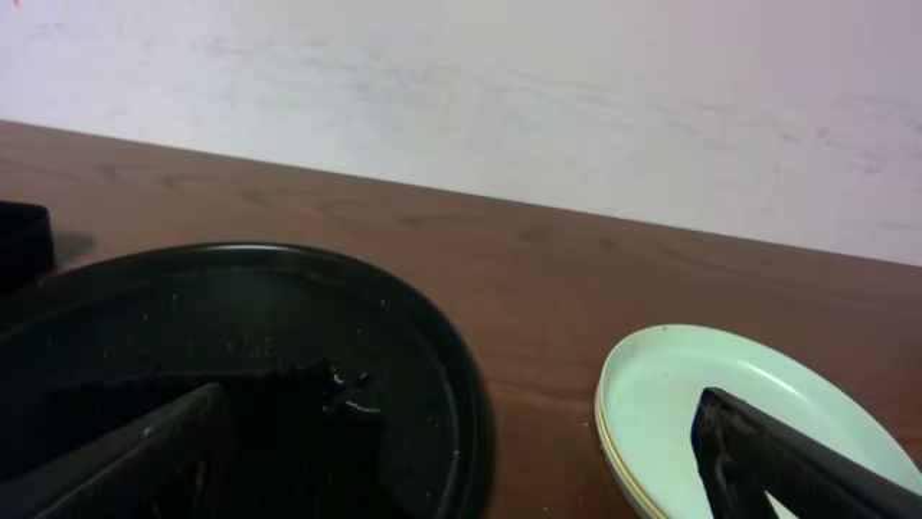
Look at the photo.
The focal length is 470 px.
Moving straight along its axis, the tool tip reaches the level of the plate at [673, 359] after twenty-one centimetres.
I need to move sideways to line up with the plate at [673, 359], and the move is sixteen centimetres to the right.
